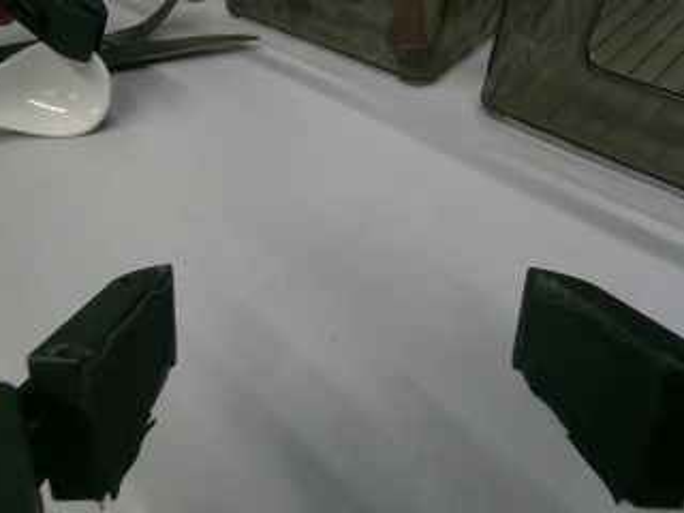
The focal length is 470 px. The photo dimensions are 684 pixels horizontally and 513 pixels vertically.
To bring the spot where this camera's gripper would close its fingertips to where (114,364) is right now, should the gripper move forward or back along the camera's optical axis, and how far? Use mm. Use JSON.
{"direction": "back", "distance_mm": 49}

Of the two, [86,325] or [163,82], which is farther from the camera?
[163,82]

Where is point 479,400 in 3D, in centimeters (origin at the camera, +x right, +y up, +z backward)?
(3.6, -3.8, -12.6)

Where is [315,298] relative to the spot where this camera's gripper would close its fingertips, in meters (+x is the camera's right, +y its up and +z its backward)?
(-0.007, -0.007, -0.035)

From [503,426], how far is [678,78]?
178 mm

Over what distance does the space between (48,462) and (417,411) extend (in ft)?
0.294

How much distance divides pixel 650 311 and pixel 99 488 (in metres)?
0.147

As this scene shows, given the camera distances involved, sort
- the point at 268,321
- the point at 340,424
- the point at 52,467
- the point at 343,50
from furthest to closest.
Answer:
1. the point at 343,50
2. the point at 268,321
3. the point at 340,424
4. the point at 52,467

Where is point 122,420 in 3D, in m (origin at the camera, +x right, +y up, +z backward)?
(-0.033, -0.025, -0.067)

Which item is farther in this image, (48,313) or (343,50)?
(343,50)

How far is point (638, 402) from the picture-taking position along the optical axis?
6.8 cm

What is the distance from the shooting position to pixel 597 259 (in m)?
0.154

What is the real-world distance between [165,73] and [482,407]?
221 millimetres

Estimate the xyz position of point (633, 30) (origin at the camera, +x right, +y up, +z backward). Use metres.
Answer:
(0.139, 0.108, -0.235)

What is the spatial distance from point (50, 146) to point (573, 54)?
0.723 feet

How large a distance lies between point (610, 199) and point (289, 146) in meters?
0.121

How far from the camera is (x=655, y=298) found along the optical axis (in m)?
0.144

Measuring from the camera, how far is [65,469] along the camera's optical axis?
60 millimetres

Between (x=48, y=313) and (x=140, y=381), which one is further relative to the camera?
(x=48, y=313)

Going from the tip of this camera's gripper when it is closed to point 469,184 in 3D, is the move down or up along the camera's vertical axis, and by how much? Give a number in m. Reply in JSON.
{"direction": "up", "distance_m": 0.033}

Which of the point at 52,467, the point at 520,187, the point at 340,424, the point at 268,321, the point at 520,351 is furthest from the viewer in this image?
the point at 520,187

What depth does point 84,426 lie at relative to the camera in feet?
0.192

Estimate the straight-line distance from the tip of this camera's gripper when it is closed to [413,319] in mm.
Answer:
39

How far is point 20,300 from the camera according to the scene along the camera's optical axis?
0.151m

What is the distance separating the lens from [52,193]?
185mm

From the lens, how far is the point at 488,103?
19.8cm

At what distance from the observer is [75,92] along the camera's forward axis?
0.710 feet
